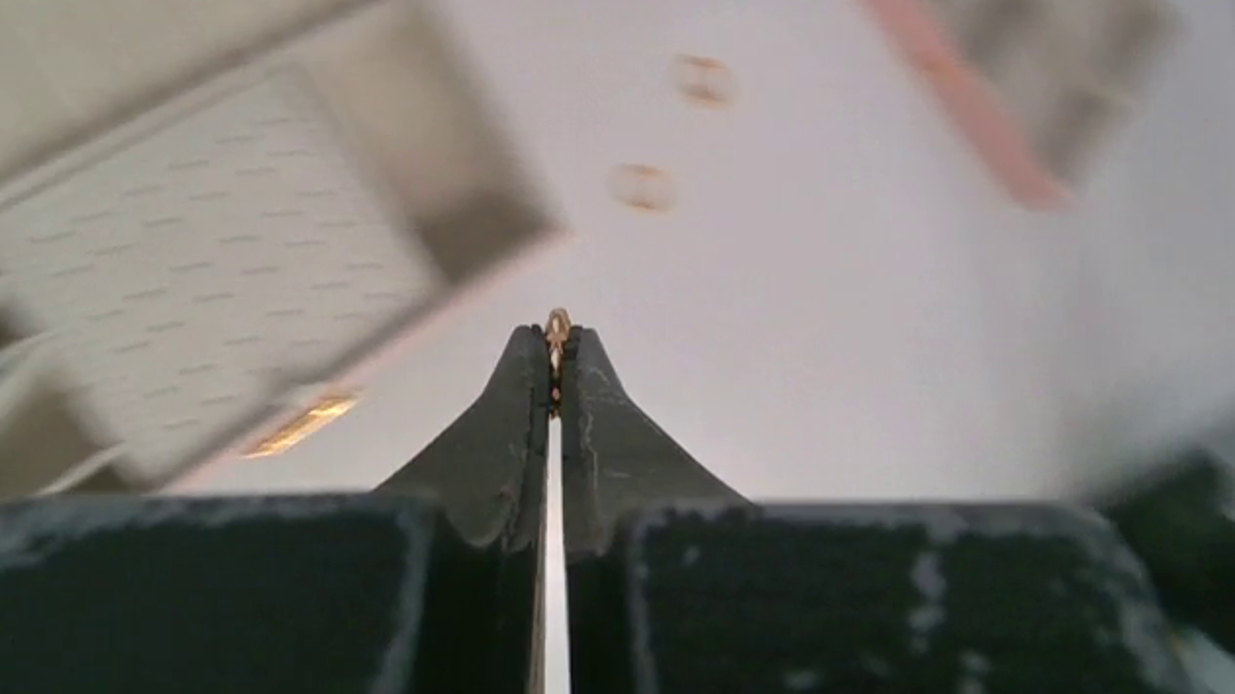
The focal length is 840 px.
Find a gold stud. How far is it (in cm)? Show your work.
Location: (639, 184)
Opposite edges: (610, 188), (675, 188)
Size in the image = 675 − 610 = 65 px
Actual size ≈ 3.4 cm
Depth = focal length × actual size / size in the image = 840 × 3.4 / 65 = 43.9 cm
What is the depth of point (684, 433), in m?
0.413
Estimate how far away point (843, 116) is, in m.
0.460
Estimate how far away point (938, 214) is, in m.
0.482
